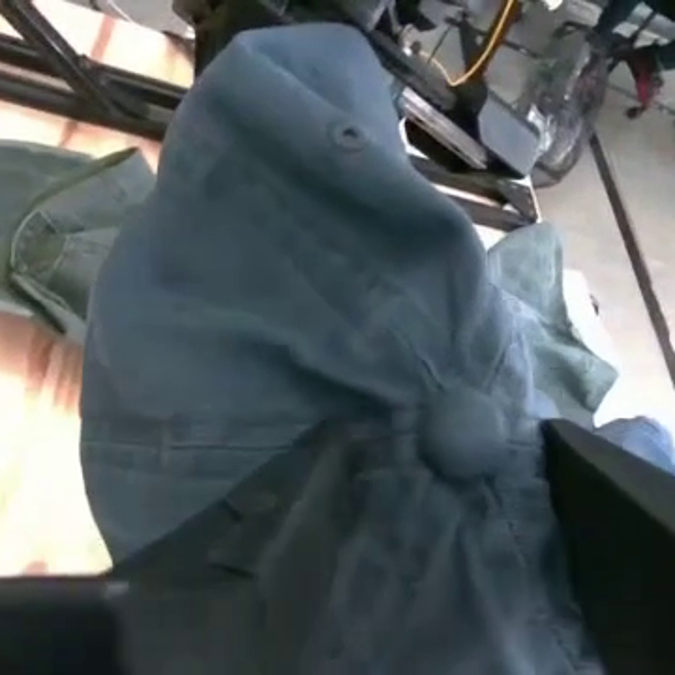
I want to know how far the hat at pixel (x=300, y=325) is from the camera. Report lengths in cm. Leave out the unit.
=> 11.1
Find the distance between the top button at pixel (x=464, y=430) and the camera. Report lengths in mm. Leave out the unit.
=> 97
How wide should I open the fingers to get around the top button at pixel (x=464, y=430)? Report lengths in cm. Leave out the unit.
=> 1.4
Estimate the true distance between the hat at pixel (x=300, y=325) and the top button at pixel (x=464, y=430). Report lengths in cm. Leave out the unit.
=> 3.6
